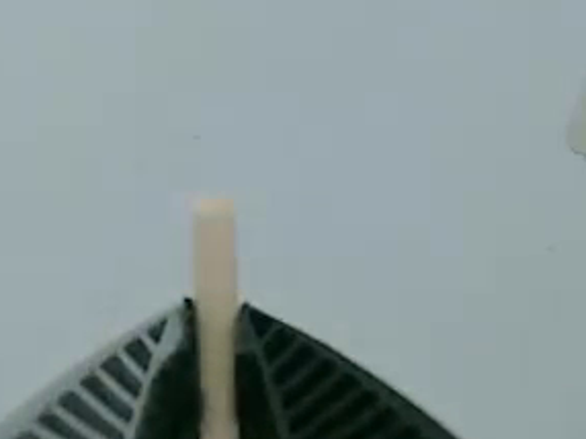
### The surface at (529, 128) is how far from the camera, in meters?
0.356 meters

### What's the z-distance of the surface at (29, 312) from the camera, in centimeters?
33.6 centimeters

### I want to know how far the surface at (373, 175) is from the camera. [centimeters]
34.7 centimeters

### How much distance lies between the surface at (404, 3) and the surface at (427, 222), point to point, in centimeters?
8.4 centimeters

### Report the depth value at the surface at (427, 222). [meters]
0.355 meters

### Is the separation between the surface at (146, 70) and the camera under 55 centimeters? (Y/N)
Y

